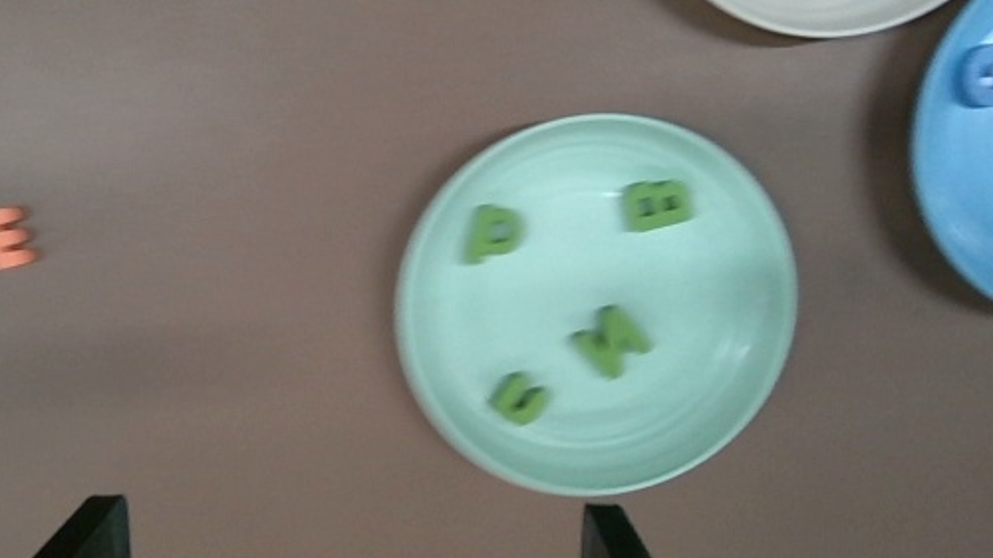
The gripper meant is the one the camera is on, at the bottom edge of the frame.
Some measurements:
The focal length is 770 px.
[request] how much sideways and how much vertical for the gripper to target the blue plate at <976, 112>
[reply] Go 29.7 centimetres to the right and 11.1 centimetres up.
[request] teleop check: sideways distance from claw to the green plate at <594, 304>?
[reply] Estimate: 11.0 centimetres to the right.
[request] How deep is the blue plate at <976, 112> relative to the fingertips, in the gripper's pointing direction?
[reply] Roughly 23.1 centimetres.
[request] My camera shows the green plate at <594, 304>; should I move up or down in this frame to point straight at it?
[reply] Up, toward the green plate at <594, 304>.
